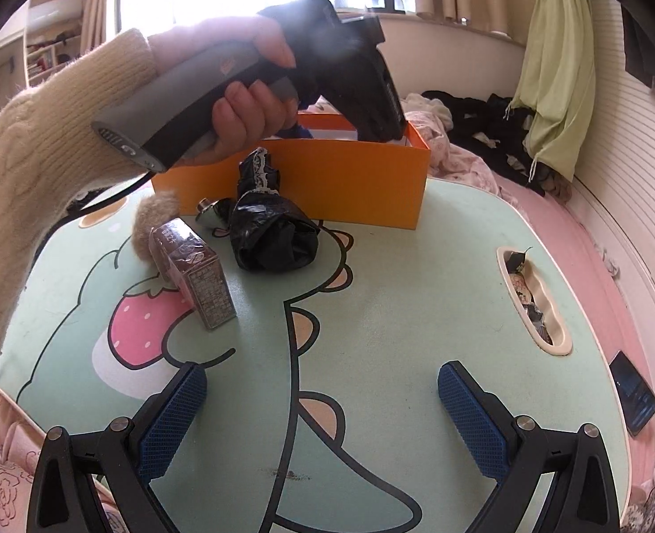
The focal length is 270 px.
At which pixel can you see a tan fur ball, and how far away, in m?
(154, 219), 0.159 m

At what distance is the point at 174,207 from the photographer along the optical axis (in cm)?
17.0

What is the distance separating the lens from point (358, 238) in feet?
0.647

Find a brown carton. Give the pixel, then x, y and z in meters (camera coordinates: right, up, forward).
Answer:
(194, 273), at (-0.057, -0.002, 0.108)

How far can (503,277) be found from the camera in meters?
0.165

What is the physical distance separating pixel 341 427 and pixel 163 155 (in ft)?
0.458

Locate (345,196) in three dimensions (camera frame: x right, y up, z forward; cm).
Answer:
(1.4, 5.2, 19.9)

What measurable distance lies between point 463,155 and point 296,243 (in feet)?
2.545

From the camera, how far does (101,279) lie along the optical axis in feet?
0.546

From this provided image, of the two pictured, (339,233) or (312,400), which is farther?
(339,233)

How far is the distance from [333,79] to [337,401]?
17.0 cm

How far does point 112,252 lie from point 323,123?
0.834ft

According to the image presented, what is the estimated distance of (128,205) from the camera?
273 mm

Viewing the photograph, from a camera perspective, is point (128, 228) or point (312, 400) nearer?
point (312, 400)

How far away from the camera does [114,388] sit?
100 millimetres

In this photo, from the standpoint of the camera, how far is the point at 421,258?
0.591ft

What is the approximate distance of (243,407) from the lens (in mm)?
101

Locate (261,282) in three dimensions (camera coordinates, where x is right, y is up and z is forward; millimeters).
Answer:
(-40, -9, 162)

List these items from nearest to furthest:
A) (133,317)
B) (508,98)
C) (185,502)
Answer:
(185,502), (133,317), (508,98)

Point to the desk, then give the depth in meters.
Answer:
(389, 304), 0.148 meters
